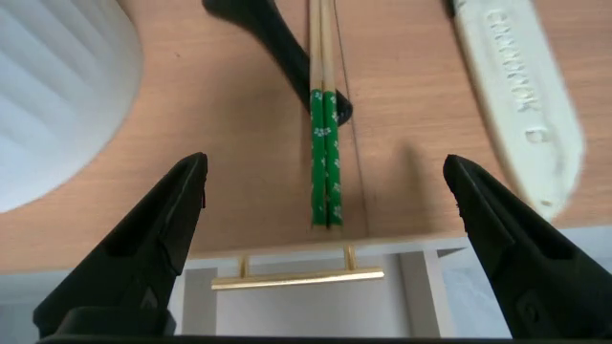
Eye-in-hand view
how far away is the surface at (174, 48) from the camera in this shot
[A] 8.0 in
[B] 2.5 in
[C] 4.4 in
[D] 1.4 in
A
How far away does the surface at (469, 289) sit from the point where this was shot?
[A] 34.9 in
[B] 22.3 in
A
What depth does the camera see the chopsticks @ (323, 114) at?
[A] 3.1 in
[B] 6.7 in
B
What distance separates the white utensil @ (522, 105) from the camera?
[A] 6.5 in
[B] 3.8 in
A
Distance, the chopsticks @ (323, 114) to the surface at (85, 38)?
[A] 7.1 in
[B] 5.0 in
B
